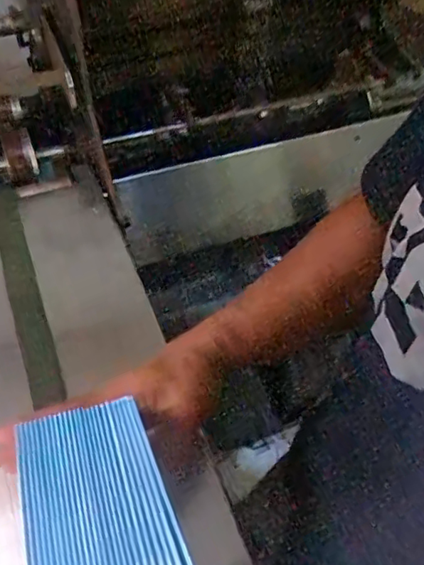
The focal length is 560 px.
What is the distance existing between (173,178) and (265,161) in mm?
159

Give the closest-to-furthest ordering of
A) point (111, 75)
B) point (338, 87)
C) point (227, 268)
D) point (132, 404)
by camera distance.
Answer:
point (132, 404)
point (111, 75)
point (338, 87)
point (227, 268)

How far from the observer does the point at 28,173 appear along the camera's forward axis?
0.69m

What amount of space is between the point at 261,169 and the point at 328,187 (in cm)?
13.8

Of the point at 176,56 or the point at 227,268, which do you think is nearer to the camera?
the point at 176,56

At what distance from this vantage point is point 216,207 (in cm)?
91.5

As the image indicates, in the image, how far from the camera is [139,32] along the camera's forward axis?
2.152 ft

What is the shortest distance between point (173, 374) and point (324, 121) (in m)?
0.63

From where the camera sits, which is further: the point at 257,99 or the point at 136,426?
the point at 257,99

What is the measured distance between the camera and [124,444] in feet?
1.18

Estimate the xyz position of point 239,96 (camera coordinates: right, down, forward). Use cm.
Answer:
(3.9, -27.0, 80.3)

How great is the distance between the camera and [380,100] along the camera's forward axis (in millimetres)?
900

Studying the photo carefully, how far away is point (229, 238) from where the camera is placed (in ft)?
3.16

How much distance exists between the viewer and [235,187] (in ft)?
2.97

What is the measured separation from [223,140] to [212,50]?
138 millimetres

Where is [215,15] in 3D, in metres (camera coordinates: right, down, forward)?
(0.004, -0.342, 0.708)

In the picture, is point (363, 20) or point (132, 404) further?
point (363, 20)

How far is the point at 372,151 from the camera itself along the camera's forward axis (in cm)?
95.6

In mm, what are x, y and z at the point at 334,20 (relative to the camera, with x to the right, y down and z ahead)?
(177, -381, 811)

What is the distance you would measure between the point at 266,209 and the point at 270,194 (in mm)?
29

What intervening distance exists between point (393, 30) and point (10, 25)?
557mm

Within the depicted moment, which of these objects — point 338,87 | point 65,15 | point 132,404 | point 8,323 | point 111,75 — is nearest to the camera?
point 132,404

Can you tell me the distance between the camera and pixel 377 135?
936mm
